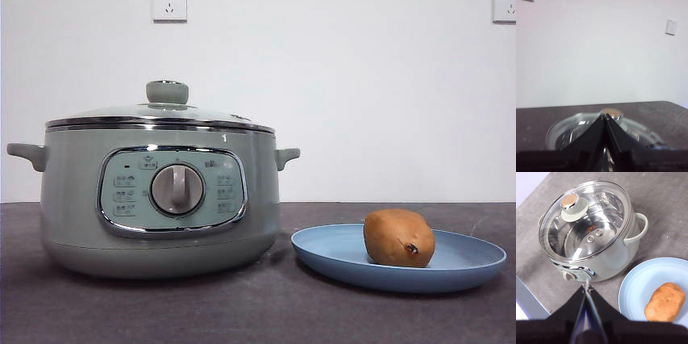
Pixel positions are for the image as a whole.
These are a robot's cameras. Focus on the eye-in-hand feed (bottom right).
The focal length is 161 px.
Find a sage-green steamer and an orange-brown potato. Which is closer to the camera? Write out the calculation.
Sage-green steamer: at (619, 258), depth ≈ 36.4 cm
Orange-brown potato: at (665, 302), depth ≈ 30.6 cm
Depths: 30.6 < 36.4
Closer to the camera: orange-brown potato
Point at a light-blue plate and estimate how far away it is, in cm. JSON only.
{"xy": [641, 280], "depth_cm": 38.9}
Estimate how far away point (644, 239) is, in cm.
44.8
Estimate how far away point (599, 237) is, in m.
0.480
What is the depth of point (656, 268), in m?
0.384
